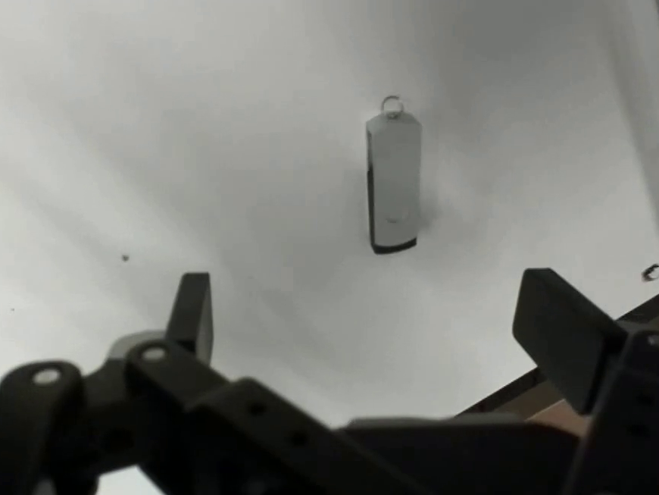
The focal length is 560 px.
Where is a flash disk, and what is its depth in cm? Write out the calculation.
Position in the image: (394, 182)
Endpoints: (366, 175), (420, 175)
Size in the image = 420 - 366 = 54 px
Real size ≈ 2.1 cm
Distance from the camera = focal length × real size / size in the image = 560 × 2.1 / 54 = 21.8 cm
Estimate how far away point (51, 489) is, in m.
0.083
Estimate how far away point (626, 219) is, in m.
0.241
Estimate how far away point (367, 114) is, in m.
0.200
